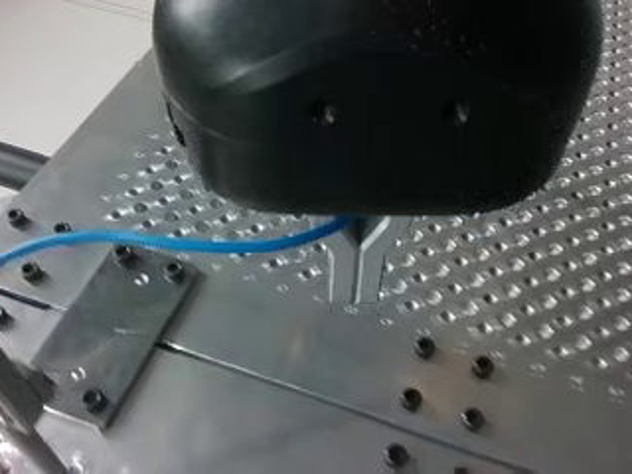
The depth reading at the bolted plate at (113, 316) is 30.7 cm.
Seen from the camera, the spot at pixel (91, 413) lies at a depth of 27.5 cm.
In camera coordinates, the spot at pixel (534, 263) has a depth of 35.3 cm.
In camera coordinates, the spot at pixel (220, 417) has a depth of 28.2 cm.
